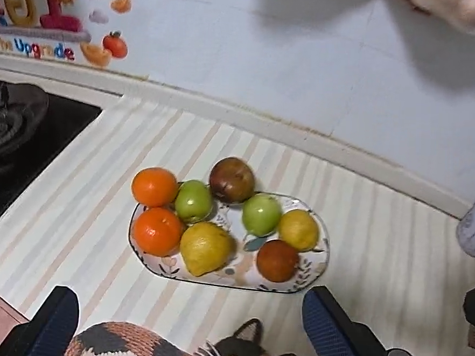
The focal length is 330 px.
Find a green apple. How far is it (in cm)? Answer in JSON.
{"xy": [262, 213], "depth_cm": 41.9}
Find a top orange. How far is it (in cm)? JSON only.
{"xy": [154, 186], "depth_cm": 42.6}
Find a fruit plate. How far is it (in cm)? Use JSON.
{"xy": [241, 273], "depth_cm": 42.0}
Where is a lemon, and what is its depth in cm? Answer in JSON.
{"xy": [298, 230], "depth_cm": 40.5}
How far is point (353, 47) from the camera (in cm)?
39.6
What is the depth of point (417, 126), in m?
0.426
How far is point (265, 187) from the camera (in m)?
0.520
